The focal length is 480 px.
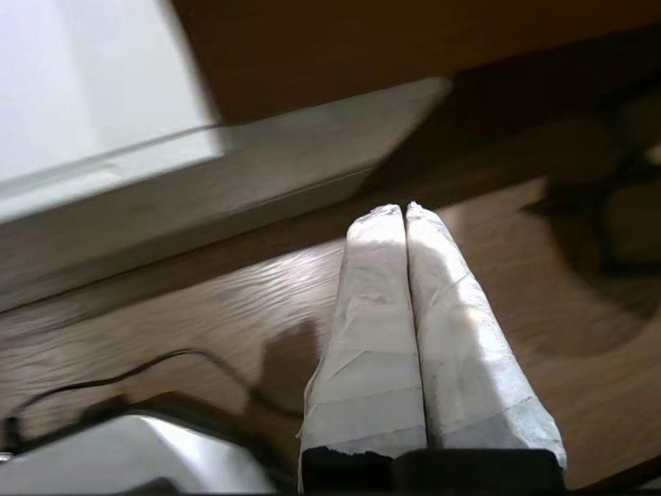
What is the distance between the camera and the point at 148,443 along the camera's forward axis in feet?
2.010

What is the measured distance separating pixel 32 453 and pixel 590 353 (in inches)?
40.37

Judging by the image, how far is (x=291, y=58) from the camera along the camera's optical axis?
0.228m

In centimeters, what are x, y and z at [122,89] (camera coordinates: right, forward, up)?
(-12.8, 30.0, 9.8)

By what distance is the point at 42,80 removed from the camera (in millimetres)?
296

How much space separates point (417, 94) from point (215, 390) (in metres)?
0.721

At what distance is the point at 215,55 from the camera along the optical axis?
7.95 inches

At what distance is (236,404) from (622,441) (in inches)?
33.42

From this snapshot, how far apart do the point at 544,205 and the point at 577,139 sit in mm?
165

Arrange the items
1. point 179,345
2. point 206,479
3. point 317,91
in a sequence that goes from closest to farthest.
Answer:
point 317,91, point 206,479, point 179,345

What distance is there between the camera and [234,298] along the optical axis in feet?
2.912

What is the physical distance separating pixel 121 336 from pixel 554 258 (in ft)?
2.864

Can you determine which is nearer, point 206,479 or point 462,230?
point 206,479

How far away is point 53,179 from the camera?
295mm

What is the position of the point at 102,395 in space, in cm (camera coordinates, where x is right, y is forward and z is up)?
(-40.0, 85.3, -26.0)

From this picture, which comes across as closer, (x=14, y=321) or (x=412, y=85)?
(x=412, y=85)

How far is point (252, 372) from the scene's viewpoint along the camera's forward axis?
890 mm

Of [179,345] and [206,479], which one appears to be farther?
[179,345]

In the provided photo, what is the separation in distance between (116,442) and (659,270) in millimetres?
1109

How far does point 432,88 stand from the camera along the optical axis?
326mm

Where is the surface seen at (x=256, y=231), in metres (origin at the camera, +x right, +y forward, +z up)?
(-0.135, 0.887, 0.030)

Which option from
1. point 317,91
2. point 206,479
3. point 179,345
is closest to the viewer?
point 317,91

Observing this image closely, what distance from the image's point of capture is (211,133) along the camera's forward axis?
11.96 inches
